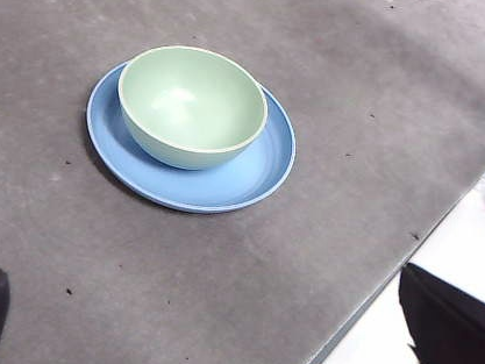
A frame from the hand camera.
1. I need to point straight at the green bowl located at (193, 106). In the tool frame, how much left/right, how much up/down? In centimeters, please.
left by 1.4 cm and down by 7.0 cm
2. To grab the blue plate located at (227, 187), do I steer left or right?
right
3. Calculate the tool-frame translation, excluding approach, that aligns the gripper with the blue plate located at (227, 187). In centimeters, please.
right by 1.8 cm and down by 12.5 cm
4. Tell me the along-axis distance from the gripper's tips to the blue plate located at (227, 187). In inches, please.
13.1 in
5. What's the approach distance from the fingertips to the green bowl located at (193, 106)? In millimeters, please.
410 mm
